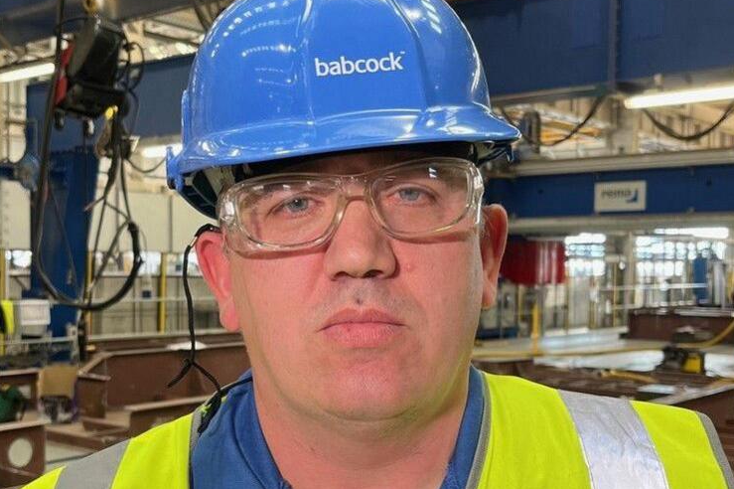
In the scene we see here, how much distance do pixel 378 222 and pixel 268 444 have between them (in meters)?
0.47

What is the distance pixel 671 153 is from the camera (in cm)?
973

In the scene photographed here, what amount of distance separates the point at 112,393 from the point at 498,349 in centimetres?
826

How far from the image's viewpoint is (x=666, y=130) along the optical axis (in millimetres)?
8801

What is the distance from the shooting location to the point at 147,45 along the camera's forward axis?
1810 cm

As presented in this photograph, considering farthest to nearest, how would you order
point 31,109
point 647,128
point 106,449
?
point 647,128 > point 31,109 > point 106,449

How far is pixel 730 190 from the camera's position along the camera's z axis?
9.50 m

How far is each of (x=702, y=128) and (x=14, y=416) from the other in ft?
75.8

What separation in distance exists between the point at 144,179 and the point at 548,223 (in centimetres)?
1237

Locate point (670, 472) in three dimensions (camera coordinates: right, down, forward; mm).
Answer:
(485, 365, 1345)

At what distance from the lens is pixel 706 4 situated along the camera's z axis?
5.28 meters

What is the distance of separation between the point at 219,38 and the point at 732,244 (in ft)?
109

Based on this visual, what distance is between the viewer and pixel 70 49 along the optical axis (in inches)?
141

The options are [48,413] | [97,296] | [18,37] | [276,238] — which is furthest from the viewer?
[97,296]

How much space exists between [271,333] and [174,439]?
1.29 ft

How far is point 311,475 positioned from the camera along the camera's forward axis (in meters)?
1.36

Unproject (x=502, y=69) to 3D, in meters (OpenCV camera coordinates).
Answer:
(0.97, -1.27, 5.98)

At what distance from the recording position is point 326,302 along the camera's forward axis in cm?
120

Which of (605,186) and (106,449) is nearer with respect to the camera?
(106,449)

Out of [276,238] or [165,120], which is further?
[165,120]

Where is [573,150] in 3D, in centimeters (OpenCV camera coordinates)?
(532, -242, 2144)

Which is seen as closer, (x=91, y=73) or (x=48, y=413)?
(x=91, y=73)

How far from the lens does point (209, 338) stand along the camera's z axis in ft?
45.6
